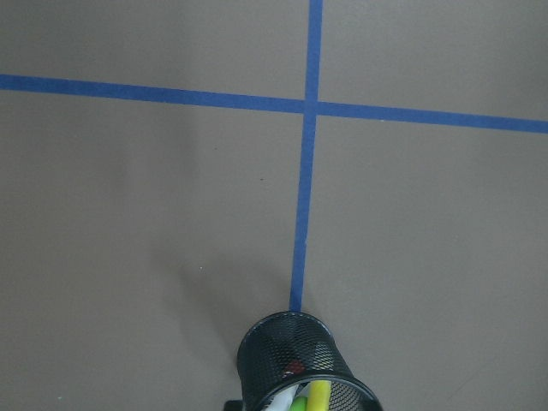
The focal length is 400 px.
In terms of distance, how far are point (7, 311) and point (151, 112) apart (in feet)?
0.600

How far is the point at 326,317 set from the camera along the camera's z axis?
323mm

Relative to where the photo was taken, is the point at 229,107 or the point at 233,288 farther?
the point at 233,288

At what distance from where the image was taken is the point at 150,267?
0.985ft

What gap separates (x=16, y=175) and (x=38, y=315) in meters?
0.105

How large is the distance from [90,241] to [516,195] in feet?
1.107

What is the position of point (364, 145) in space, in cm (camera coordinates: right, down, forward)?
(6.9, -4.7, 30.4)

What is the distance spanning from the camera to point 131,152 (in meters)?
0.285

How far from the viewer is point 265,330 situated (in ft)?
1.000

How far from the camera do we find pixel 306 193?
30.5cm

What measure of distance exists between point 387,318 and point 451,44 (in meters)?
0.221

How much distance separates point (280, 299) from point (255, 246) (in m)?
0.048

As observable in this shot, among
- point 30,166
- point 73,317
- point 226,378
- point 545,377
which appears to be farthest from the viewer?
point 545,377

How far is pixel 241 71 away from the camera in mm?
285

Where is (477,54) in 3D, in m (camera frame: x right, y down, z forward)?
(0.155, -0.116, 0.302)

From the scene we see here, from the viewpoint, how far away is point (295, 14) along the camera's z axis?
0.927 feet

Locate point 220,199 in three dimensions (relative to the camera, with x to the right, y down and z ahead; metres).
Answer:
(-0.040, -0.006, 0.298)

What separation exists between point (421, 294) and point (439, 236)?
1.97 inches

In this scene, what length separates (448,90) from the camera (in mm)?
304

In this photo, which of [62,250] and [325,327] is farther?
[325,327]

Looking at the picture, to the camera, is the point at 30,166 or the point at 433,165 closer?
the point at 30,166

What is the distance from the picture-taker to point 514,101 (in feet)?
1.021

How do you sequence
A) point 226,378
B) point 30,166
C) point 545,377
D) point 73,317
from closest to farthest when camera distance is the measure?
1. point 30,166
2. point 73,317
3. point 226,378
4. point 545,377
